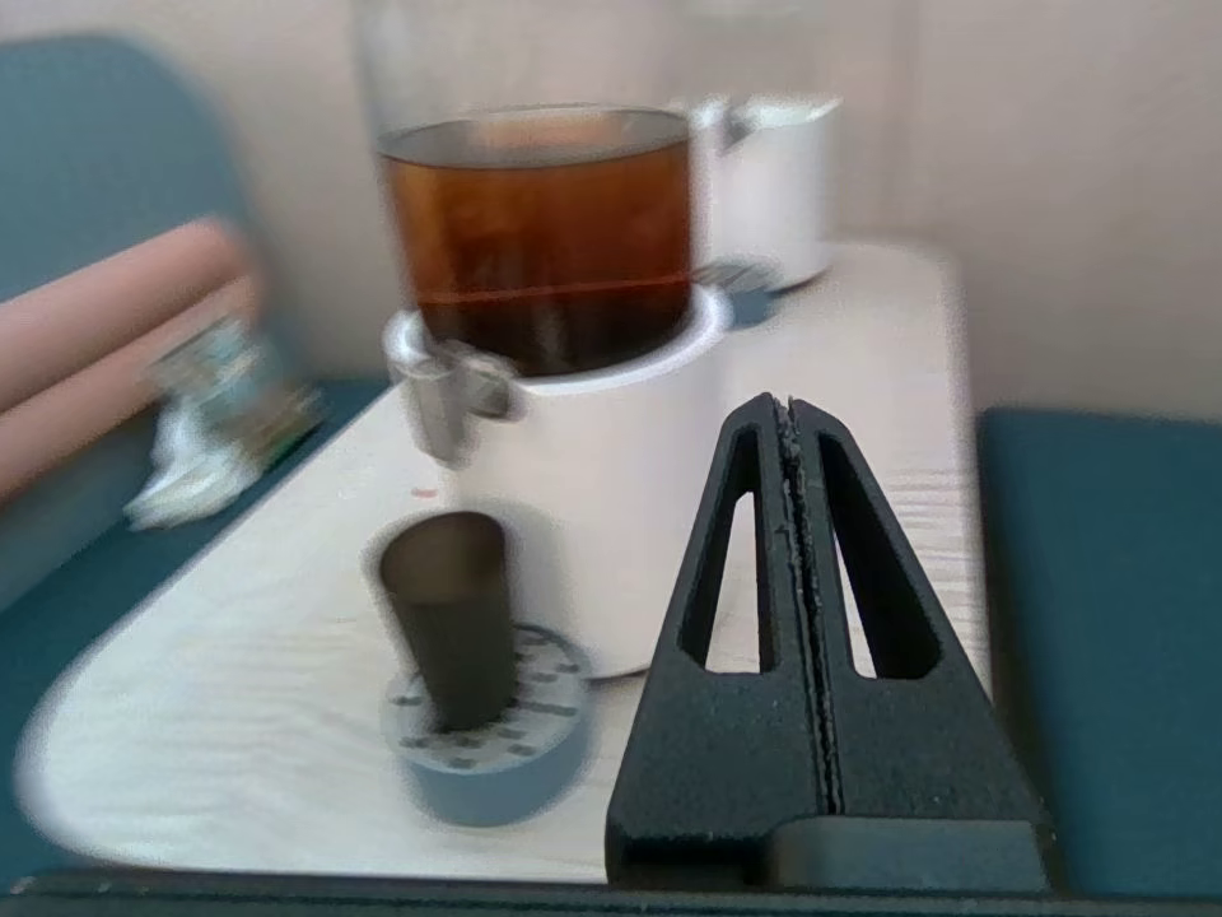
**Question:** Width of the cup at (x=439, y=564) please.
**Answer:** around 6.0cm

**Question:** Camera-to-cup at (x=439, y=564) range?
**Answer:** around 47.6cm

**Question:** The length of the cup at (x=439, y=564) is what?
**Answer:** around 12.7cm

